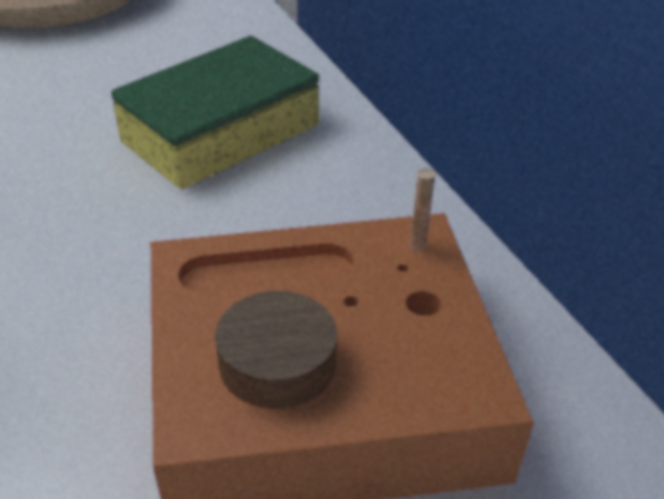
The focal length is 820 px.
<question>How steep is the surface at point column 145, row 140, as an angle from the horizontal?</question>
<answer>89 deg</answer>
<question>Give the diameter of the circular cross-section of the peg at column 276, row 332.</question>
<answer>4 centimeters</answer>
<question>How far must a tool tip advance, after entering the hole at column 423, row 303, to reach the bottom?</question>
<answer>1 centimeter</answer>
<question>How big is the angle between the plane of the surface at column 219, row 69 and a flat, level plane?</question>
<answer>0 deg</answer>
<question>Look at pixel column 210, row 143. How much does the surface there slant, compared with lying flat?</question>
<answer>88 deg</answer>
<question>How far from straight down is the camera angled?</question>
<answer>50 deg</answer>
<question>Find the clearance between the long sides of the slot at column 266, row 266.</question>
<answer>2 centimeters</answer>
